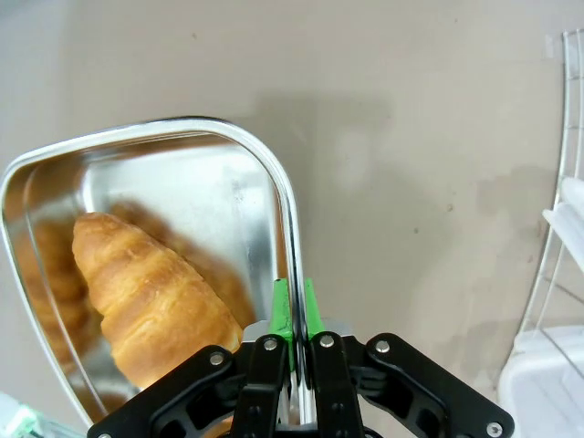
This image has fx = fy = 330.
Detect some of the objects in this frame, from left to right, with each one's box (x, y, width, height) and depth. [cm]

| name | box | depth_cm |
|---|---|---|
| golden brown croissant | [112, 202, 144, 126] | 19.5 |
| white wire rack | [519, 29, 65, 351] | 20.4 |

